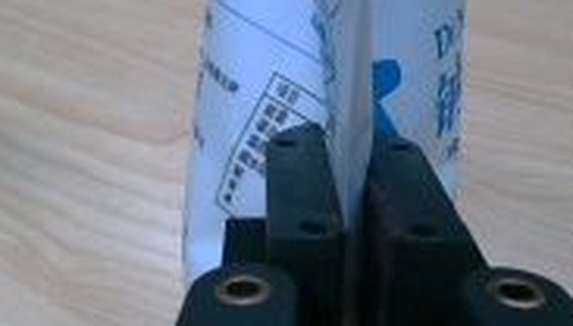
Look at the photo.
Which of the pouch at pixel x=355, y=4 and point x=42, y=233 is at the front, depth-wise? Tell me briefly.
the pouch at pixel x=355, y=4
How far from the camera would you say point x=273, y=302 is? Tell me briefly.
2.7 inches or so.
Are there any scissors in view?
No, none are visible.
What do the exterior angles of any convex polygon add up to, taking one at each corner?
They always add up to 360 degrees.
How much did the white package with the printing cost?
The photo can't tell me that.
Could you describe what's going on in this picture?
A black gripper has its two jaws on either side of a white package printed with blue and dark markings. Behind it is a pale surface with a wood-grain pattern.
